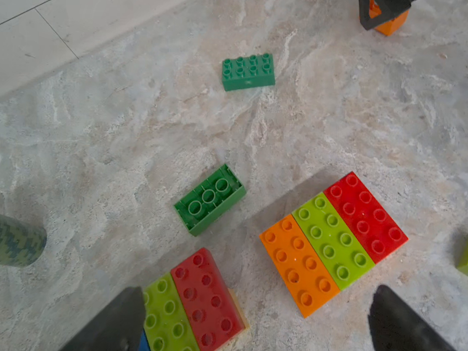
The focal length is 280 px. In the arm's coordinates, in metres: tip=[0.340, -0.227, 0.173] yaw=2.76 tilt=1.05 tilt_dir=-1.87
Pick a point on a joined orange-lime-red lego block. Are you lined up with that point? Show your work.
Joined orange-lime-red lego block: pixel (334, 242)
Where the gripper would land if lowered straight down: (286, 314)
Error right in the image ≈ 0.042 m
Error up in the image ≈ 0.041 m
Image right, in the arm's axes = (cos(yaw), sin(yaw)) = (cos(2.76), sin(2.76)) = (-0.928, 0.372)
Image up, in the arm's axes = (-sin(yaw), cos(yaw)) = (-0.372, -0.928)
Move = error right × image right + error up × image up = 0.042 × (-0.928, 0.372) + 0.041 × (-0.372, -0.928) = (-0.054, -0.022) m
New position = tip + move = (0.340, -0.227) + (-0.054, -0.022) = (0.286, -0.249) m
Distance to move = √((-0.054)² + (-0.022)²) = 0.058 m
Lined up (within 0.02 m)? 0.058 ≥ 0.02, so no
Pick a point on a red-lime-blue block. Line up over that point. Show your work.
Red-lime-blue block: pixel (192, 311)
Where the gripper would land if lowered straight down: (286, 314)
Error right in the image ≈ -0.065 m
Error up in the image ≈ 0.002 m
Image right, in the arm's axes = (cos(yaw), sin(yaw)) = (cos(2.76), sin(2.76)) = (-0.928, 0.372)
Image up, in the arm's axes = (-sin(yaw), cos(yaw)) = (-0.372, -0.928)
Move = error right × image right + error up × image up = -0.065 × (-0.928, 0.372) + 0.002 × (-0.372, -0.928) = (0.060, -0.026) m
New position = tip + move = (0.340, -0.227) + (0.060, -0.026) = (0.400, -0.253) m
Distance to move = √(0.060² + (-0.026)²) = 0.065 m
Lined up to begin with (within 0.02 m)? 0.065 ≥ 0.02, so no
